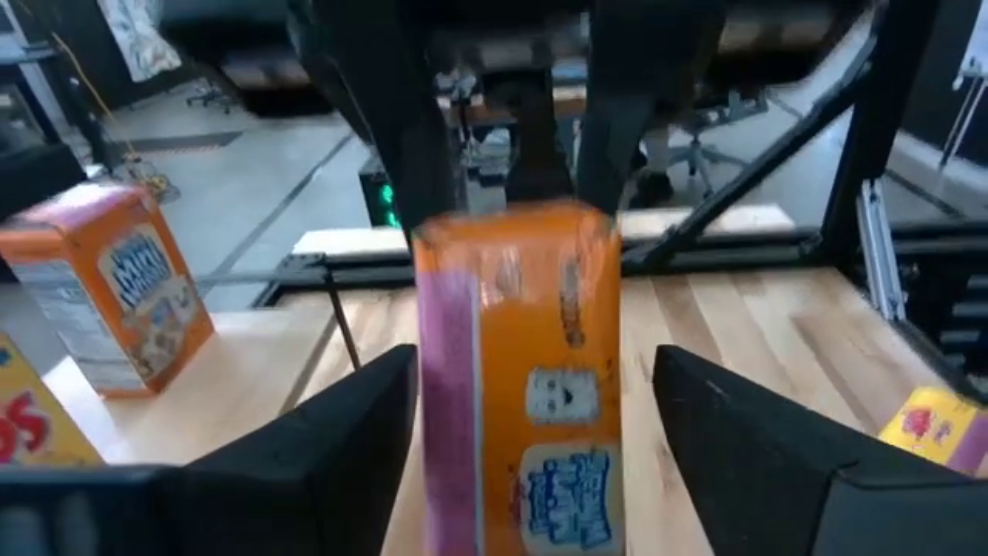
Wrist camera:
In this image, would the orange cereal box at (x=519, y=267) be right or left of the yellow cereal box at (x=42, y=440)?
=> Right.
versus the yellow cereal box at (x=42, y=440), is the orange cereal box at (x=519, y=267) farther or closer in camera depth?
=> Closer.
On screen, must the yellow cereal box at (x=42, y=440) move down or up to reach the orange cereal box at (x=519, y=267)?
=> Up.
